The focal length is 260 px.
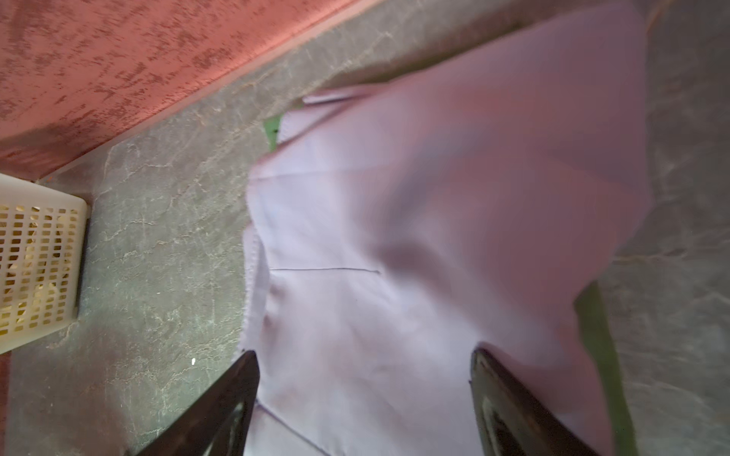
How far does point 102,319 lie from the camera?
38.2 centimetres

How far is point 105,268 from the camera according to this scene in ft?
1.269

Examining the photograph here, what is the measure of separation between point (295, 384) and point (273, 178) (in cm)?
11.1

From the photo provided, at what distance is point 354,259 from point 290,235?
0.153ft

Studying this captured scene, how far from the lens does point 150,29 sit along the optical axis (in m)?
0.244

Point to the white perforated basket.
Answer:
(38, 257)

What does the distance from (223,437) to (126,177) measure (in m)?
0.446

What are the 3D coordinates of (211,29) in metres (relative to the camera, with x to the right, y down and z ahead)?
(-0.146, -0.177, 0.250)

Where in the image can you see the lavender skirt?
[455, 198]

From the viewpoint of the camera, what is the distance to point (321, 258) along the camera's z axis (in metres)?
0.147

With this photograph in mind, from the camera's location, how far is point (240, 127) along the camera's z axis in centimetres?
26.9

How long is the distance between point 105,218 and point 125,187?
2.76 inches

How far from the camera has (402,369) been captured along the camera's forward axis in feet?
0.390

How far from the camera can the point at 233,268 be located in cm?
26.0

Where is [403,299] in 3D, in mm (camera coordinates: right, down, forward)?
(20, 33, 119)

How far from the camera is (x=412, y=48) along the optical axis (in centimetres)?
18.7

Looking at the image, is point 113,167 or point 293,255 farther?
point 113,167

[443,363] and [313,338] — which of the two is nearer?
[443,363]

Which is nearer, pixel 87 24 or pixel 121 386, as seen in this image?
pixel 87 24
